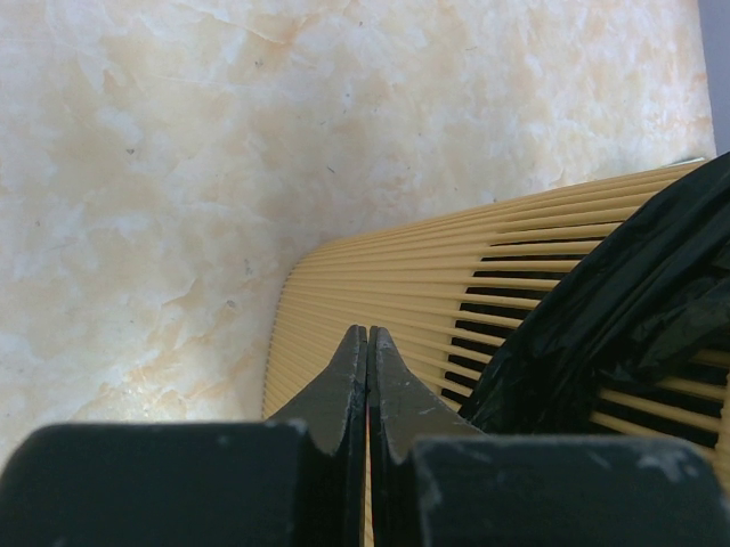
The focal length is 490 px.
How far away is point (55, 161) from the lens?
0.271 m

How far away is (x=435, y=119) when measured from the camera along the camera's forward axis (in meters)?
0.394

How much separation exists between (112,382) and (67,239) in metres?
0.086

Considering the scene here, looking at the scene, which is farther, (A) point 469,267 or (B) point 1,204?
(B) point 1,204

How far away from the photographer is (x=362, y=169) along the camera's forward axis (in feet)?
1.195

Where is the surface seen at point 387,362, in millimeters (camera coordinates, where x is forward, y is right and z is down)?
(111, 5, 20)

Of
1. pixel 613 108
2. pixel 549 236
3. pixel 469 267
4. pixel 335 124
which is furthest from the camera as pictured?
pixel 613 108

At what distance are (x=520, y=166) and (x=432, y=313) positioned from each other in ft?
0.968

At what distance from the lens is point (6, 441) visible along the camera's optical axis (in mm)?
265

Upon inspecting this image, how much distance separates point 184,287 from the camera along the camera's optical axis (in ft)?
1.005

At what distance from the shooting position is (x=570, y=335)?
0.131 meters

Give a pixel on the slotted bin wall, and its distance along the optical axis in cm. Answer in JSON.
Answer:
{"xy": [390, 285], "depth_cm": 22.8}

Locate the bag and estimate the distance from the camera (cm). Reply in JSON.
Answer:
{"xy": [698, 239], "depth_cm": 11.5}

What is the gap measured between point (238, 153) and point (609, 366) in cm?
26.2

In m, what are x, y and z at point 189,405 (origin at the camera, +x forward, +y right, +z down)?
(0.311, -0.110, 0.083)

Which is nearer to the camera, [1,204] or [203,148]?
[1,204]

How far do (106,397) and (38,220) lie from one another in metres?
0.107

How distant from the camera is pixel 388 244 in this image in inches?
9.87

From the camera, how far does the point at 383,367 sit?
4.26 inches
